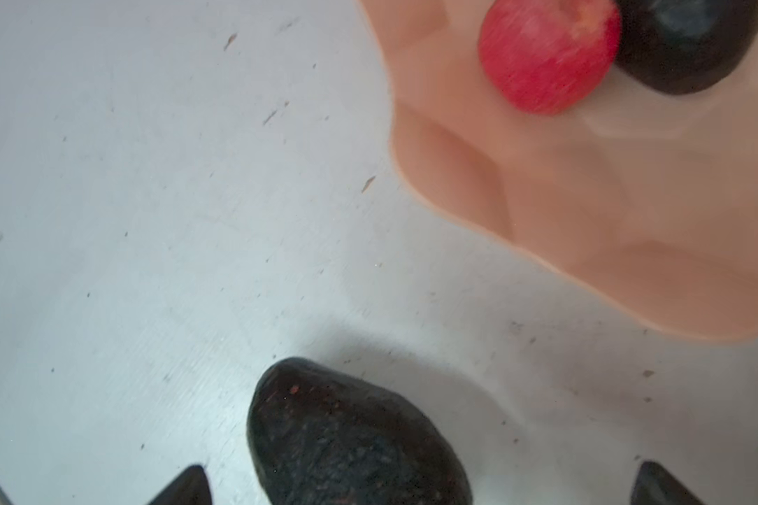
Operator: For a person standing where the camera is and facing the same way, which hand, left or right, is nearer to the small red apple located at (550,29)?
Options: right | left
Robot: right
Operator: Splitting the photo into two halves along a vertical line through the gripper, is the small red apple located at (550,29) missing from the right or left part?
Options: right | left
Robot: left
